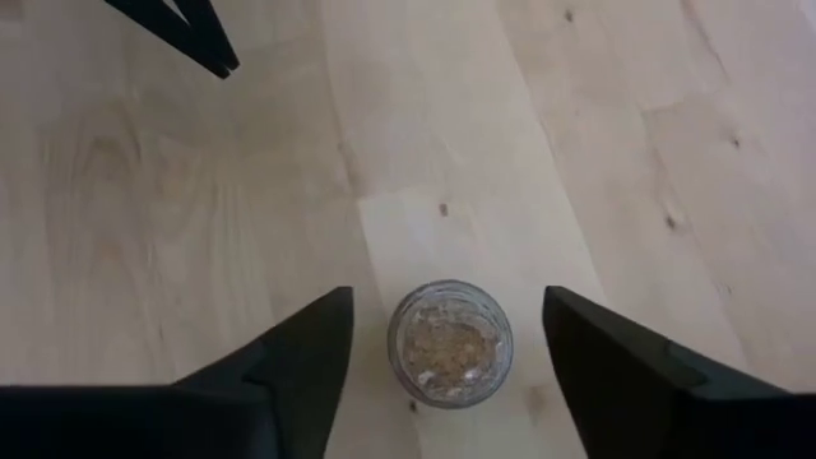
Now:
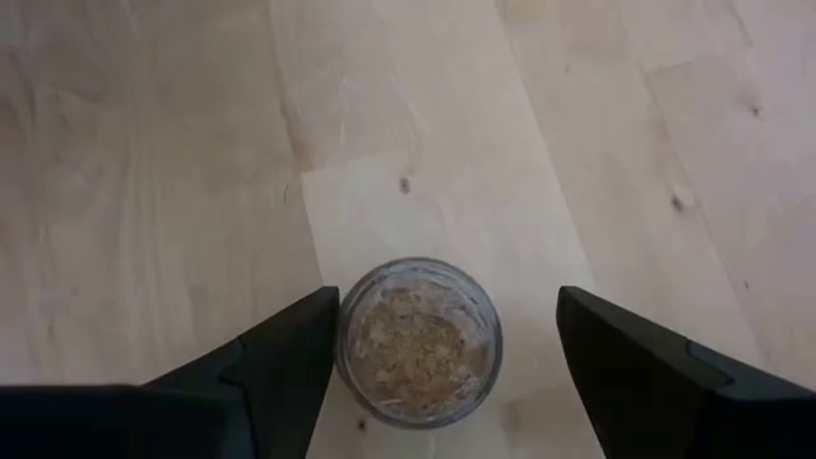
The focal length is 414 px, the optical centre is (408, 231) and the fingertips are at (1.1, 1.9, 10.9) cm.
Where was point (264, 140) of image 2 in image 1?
[325, 173]
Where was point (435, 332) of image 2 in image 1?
[463, 334]
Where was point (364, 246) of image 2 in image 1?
[411, 260]
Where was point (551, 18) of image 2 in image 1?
[562, 67]
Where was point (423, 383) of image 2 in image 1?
[459, 373]
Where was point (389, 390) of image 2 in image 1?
[435, 381]
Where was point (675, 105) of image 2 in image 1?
[668, 139]
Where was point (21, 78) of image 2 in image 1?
[127, 124]
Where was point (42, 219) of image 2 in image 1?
[149, 240]
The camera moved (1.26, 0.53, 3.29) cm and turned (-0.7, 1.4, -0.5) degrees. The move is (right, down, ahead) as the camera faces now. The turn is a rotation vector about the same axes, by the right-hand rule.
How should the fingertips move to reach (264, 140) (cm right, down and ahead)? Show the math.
Same point in image 1: (325, 173)
Lens distortion: small
With the camera's turn undone = (325, 173) rotated by (0.7, -1.4, 0.5) degrees = (315, 167)
Parallax in x = 315 - 264 = 51 px
Pixels from centre = 315 - 408 = -93 px
Depth = (focal length × move right - pixels from centre × move ahead) / parallax = (414 × 1.26 - (-93) × 3.29) / 51 = (521.64 - (-305.97)) / 51 = 827.61 / 51 = 16.2 cm
Right of the camera = (x - centre x) × depth / focal length = (264 - 408) × 16.2 / 414 = -5.6 cm
Down from the camera = (y - centre y) × depth / focal length = (140 - 231) × 16.2 / 414 = -3.6 cm
From the fingertips = (right, down, depth) - fingertips = (-5.6, -3.6, 16.2) - (1.1, 1.9, 10.9) = (-6.7, -5.5, 5.3) cm
If I closed now, would that point be between the fingertips? no
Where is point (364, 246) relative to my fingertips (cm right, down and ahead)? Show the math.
Same point in image 1: (411, 260)
Lens distortion: small
With the camera's turn undone = (411, 260) rotated by (0.7, -1.4, 0.5) degrees = (401, 255)
Parallax in x = 401 - 364 = 37 px
Pixels from centre = 401 - 408 = -7 px
Depth = (focal length × move right - pixels from centre × move ahead) / parallax = (414 × 1.26 - (-7) × 3.29) / 37 = (521.64 - (-23.03)) / 37 = 544.67 / 37 = 14.7 cm
Right of the camera = (x - centre x) × depth / focal length = (364 - 408) × 14.7 / 414 = -1.6 cm
Down from the camera = (y - centre y) × depth / focal length = (246 - 231) × 14.7 / 414 = 0.5 cm
From the fingertips = (right, down, depth) - fingertips = (-1.6, 0.5, 14.7) - (1.1, 1.9, 10.9) = (-2.7, -1.4, 3.8) cm
If I closed now, would that point be between the fingertips? no
